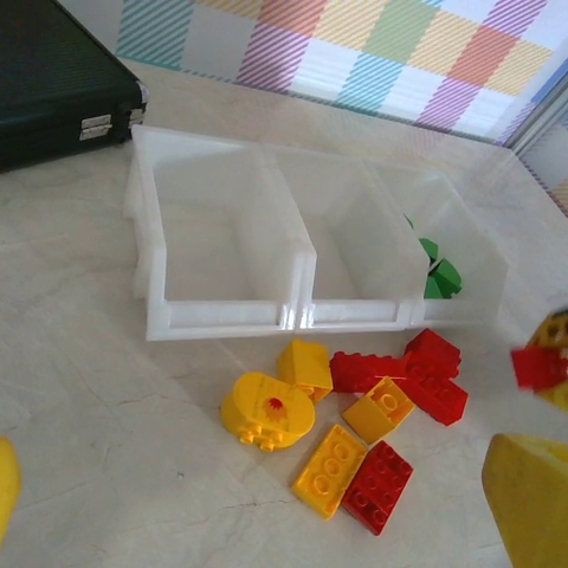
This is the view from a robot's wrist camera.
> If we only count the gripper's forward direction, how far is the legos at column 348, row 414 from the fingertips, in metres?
0.220 metres
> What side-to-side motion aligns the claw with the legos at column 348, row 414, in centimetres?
8.2 centimetres right
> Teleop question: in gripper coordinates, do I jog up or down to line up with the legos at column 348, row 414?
down
